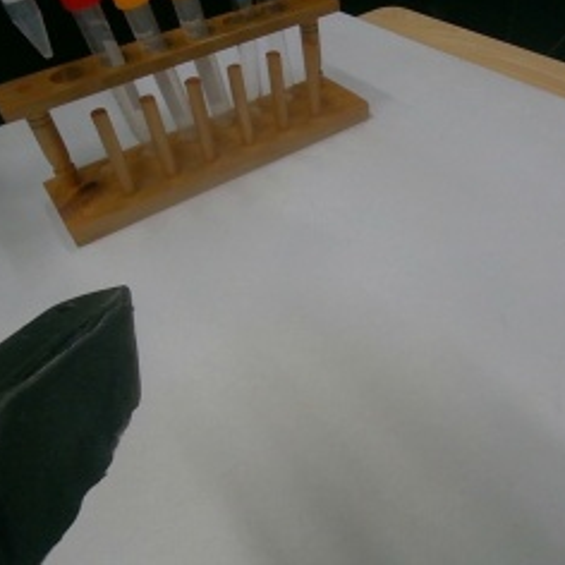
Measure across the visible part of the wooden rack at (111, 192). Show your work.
Actual size ≈ 20.1 cm
Opposite edges: (49, 162), (319, 72)
Size in pixels = √((319 - 49)² + (162 - 72)²) = 285 px
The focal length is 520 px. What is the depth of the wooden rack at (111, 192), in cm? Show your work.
Depth = focal length · actual size / size in pixels = 520 · 20.1 / 285 = 36.7 cm
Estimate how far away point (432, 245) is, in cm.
31.5
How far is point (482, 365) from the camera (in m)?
0.253
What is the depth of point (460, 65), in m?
0.482
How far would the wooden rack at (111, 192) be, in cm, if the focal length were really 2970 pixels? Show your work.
Depth = focal length · actual size / size in pixels = 2970 · 20.1 / 285 = 209.5 cm
